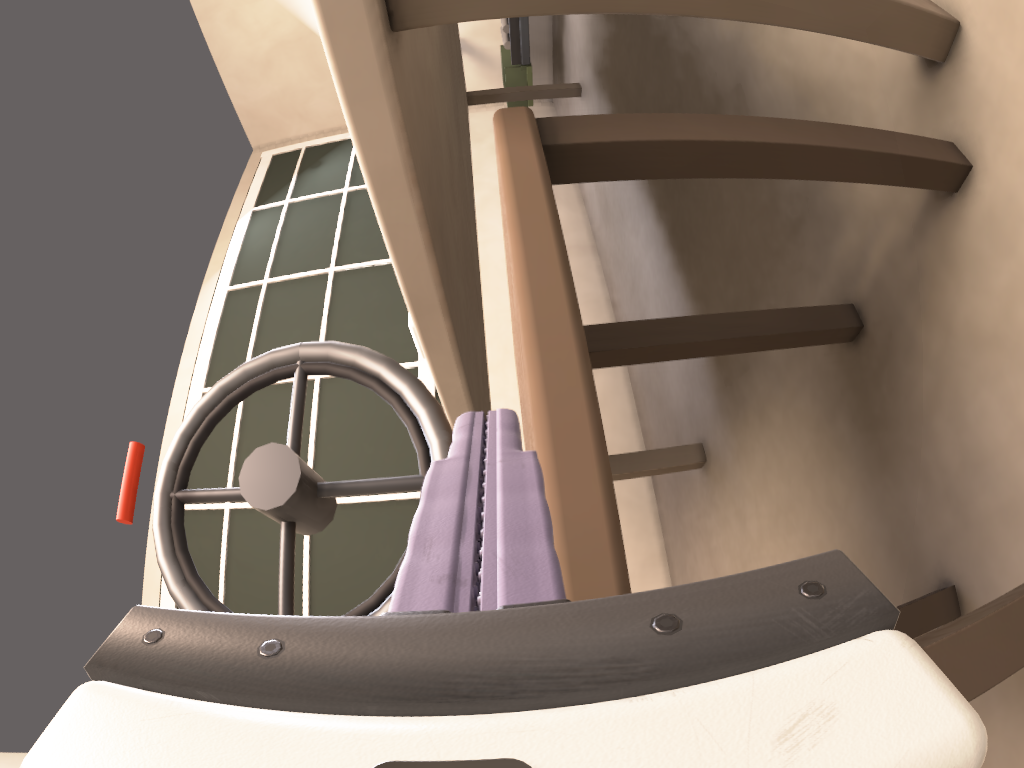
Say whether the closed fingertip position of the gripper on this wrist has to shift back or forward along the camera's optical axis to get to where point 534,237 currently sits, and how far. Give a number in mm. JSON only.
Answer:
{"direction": "forward", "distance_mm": 150}

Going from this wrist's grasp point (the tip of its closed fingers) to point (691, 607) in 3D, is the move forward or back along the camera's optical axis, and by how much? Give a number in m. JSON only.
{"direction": "back", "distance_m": 0.138}

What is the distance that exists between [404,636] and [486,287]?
299.5 centimetres

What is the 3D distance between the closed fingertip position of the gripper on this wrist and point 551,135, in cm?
34.7

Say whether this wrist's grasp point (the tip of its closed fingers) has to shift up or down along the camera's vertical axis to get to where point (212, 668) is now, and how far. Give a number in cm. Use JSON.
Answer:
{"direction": "down", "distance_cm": 2.1}

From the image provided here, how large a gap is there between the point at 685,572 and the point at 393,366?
5.814 ft

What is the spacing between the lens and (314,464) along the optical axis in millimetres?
2353

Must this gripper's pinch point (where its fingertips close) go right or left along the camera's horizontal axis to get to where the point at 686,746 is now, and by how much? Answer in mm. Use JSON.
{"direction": "right", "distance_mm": 28}

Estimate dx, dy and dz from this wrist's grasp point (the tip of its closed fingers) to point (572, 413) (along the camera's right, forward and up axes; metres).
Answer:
(0.042, 0.082, 0.005)

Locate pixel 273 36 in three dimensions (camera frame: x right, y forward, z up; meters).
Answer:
(-1.835, 3.119, 2.674)

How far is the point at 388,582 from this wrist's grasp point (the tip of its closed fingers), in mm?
308

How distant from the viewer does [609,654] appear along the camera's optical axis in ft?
0.205

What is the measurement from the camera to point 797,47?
74.8 cm

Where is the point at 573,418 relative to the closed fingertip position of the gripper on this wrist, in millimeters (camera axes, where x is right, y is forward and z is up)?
(43, 80, 3)

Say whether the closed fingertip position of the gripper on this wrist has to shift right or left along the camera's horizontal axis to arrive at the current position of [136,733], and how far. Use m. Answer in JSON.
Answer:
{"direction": "left", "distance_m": 0.041}

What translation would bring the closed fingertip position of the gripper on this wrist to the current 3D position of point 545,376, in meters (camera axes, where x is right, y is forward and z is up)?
(0.028, 0.094, 0.026)

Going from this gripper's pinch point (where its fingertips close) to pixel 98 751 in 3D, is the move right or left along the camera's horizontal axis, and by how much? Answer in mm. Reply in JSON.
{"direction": "left", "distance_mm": 46}

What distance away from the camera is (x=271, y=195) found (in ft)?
11.139

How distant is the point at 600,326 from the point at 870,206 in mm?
501

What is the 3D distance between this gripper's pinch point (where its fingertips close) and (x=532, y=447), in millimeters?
143
